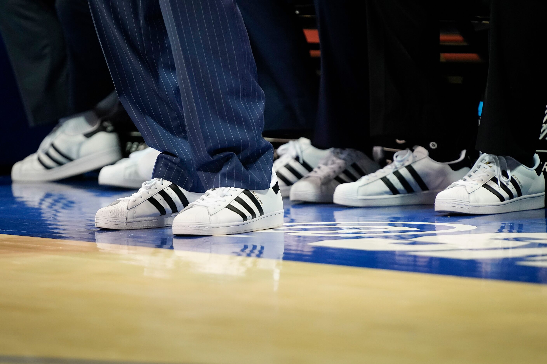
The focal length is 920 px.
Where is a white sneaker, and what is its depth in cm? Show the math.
Location: (403, 180)
Opposite edges: (334, 199), (467, 164)
Size in pixels = √((467 − 334)² + (199 − 164)²) = 138 px
Physical size ≈ 29.4 cm
Depth = focal length × physical size ÷ size in pixels = 920 × 29.4 ÷ 138 = 196.0 cm
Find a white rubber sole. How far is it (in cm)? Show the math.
Location: (387, 199)
Opposite edges: (334, 201), (441, 190)
Size in pixels = √((441 − 334)² + (201 − 190)²) = 108 px
Physical size ≈ 22.7 cm
Depth = focal length × physical size ÷ size in pixels = 920 × 22.7 ÷ 108 = 193.4 cm
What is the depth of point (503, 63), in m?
1.761
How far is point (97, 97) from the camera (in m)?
2.463
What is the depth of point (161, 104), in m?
1.684
